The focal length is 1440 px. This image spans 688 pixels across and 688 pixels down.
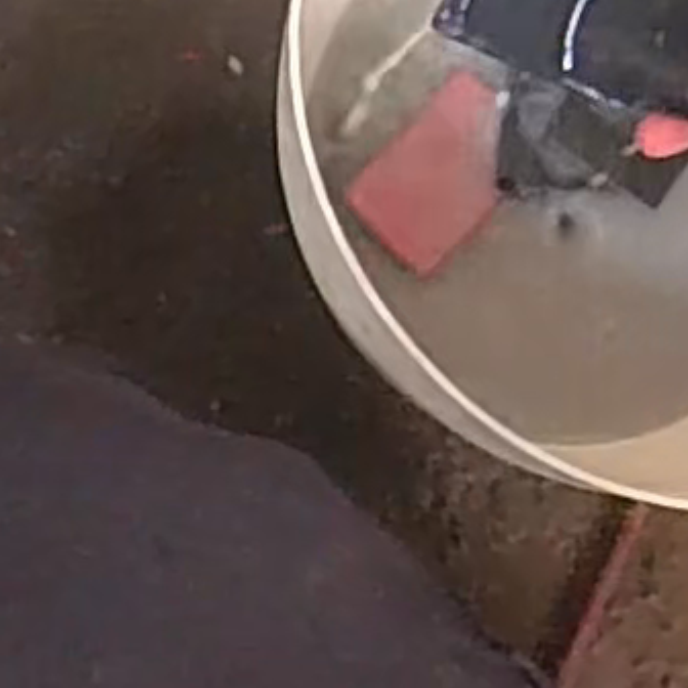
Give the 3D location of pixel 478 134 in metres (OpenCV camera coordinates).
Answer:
(0.065, -0.102, 0.699)

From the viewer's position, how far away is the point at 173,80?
0.804 m

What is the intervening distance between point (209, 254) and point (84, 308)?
74 millimetres

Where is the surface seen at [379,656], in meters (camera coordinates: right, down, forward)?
(0.011, 0.099, 0.454)

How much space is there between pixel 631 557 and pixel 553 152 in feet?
0.804

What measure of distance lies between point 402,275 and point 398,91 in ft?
0.307

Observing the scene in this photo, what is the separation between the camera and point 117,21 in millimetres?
808

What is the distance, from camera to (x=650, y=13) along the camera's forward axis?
1.519ft

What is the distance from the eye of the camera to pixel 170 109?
2.632 ft

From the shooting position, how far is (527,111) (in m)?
0.713

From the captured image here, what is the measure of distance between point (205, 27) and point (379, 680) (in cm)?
46.5

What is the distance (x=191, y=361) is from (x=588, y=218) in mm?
231

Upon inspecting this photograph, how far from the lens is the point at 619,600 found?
0.809 metres

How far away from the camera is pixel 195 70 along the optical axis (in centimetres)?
80.4

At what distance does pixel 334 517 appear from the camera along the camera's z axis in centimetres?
48.5

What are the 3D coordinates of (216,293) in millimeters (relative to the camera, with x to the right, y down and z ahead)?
(-70, -28, 794)

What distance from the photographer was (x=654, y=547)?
81.5cm

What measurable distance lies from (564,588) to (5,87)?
419 millimetres
